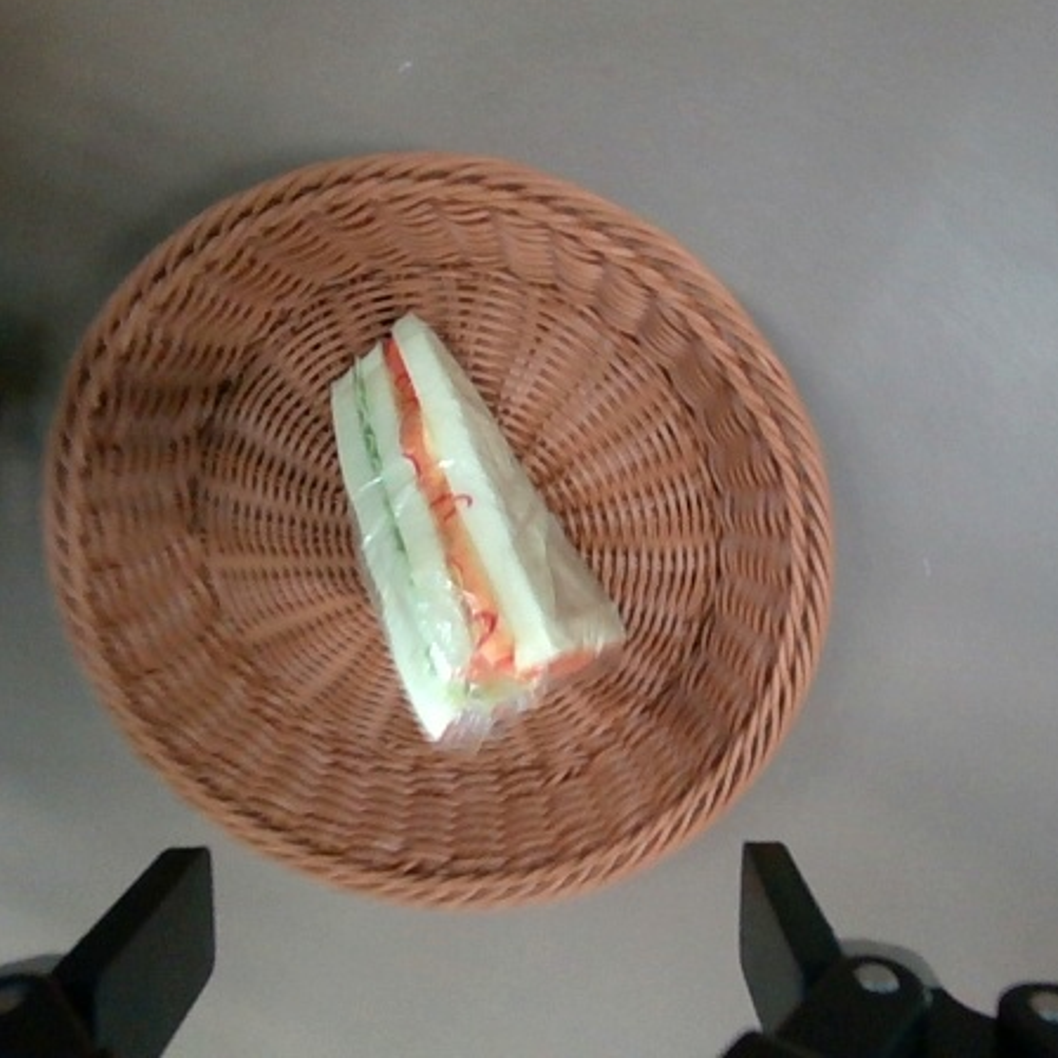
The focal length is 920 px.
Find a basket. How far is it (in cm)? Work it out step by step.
Location: (178, 634)
Edges: (46, 530), (830, 530)
Size in pixels = 830 - 46 = 784 px
Actual size: about 29.4 cm
Distance = focal length * actual size / size in pixels = 920 * 29.4 / 784 = 34.5 cm
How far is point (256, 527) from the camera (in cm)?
38.5
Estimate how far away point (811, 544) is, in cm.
34.2
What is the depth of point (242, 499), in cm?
38.0
